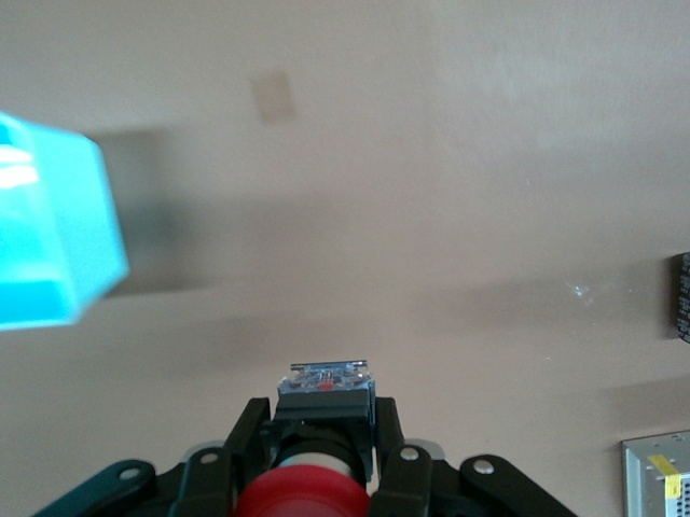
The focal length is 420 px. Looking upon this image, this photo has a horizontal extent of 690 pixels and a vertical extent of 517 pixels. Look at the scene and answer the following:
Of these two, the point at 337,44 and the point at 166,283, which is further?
the point at 166,283

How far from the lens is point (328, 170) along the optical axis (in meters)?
0.271

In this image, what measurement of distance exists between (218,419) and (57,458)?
0.444 ft

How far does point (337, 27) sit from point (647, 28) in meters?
0.186

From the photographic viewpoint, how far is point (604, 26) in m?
0.249

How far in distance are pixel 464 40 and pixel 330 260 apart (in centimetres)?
16.0

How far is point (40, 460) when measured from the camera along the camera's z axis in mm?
328

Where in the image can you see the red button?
(300, 499)

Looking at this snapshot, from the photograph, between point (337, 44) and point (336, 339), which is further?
point (336, 339)

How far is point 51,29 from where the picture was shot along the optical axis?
0.819 feet

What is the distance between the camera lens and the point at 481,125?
10.38 inches

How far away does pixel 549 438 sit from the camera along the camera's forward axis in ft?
1.063

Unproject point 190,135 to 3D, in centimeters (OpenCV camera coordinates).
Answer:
(-10.1, -8.2, 26.5)

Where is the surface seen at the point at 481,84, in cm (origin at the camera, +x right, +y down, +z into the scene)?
(8.2, -11.1, 25.7)

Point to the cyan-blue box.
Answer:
(54, 248)

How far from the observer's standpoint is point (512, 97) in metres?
0.259

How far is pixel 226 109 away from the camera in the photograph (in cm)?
26.1

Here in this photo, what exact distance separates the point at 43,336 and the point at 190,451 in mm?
138
